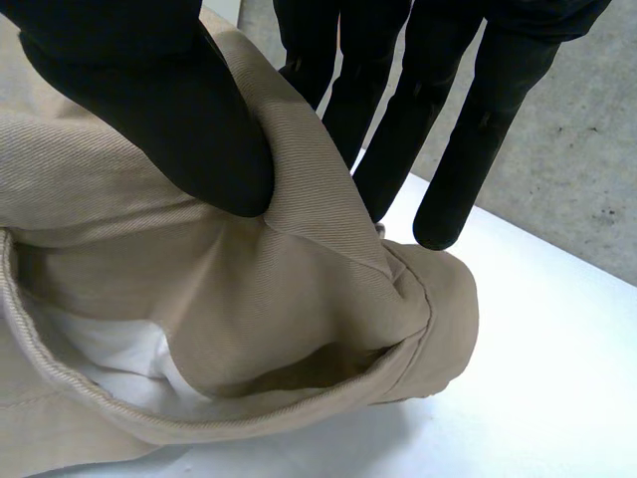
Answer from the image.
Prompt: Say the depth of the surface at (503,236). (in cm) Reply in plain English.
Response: Looking through the camera, the surface at (503,236) is about 57.7 centimetres away.

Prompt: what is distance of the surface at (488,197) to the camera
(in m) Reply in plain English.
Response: Along the camera's viewing axis, the surface at (488,197) is 0.638 metres out.

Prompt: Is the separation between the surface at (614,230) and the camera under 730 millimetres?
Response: yes

